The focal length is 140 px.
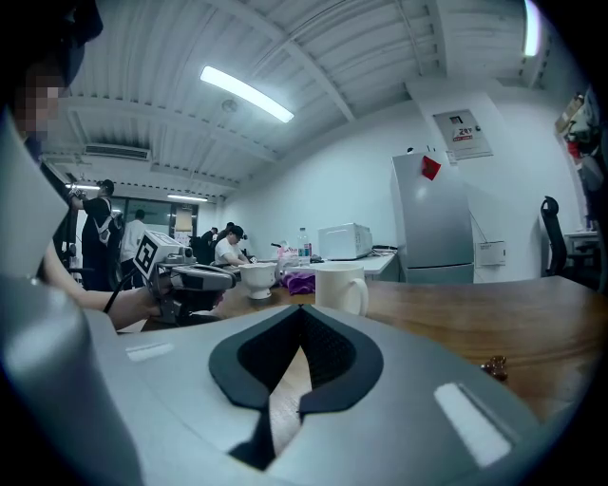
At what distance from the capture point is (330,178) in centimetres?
192.2

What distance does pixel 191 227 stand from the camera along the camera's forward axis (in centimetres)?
377.6

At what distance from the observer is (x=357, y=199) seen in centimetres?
167.1

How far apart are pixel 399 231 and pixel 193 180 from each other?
4305 millimetres

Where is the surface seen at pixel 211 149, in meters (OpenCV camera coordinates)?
(-1.859, -1.831, 2.315)

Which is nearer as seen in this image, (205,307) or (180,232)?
(205,307)

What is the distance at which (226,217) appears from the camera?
162.68 inches

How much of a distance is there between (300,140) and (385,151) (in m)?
1.561

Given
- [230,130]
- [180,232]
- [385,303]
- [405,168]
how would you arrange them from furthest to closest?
[180,232]
[230,130]
[405,168]
[385,303]

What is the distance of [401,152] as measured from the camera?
1.316 meters

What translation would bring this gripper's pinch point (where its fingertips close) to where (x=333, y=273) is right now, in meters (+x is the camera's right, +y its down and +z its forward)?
(0.049, -0.006, 0.088)

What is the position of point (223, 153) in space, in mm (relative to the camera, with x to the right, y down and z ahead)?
(-1661, -1809, 2492)

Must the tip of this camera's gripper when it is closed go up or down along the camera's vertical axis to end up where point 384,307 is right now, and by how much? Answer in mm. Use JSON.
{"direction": "down", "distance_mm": 75}

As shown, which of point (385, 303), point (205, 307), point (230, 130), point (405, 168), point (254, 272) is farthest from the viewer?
point (230, 130)

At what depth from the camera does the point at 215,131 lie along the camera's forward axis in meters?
1.771

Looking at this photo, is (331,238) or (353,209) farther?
(353,209)

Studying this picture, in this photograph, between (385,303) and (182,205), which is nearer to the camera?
(385,303)

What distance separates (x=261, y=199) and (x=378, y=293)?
2.996 m

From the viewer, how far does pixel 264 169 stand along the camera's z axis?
2.948 m

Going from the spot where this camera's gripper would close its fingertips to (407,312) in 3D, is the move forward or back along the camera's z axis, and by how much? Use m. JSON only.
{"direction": "forward", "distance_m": 0.092}

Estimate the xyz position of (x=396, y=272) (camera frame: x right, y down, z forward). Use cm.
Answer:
(88.3, 31.2, 120.8)

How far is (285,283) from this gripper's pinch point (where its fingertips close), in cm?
35.1

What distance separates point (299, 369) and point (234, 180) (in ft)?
14.270

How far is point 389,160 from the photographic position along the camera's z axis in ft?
4.640

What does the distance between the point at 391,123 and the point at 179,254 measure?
2315 mm

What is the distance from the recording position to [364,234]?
3.414ft

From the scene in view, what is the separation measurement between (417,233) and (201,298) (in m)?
1.129
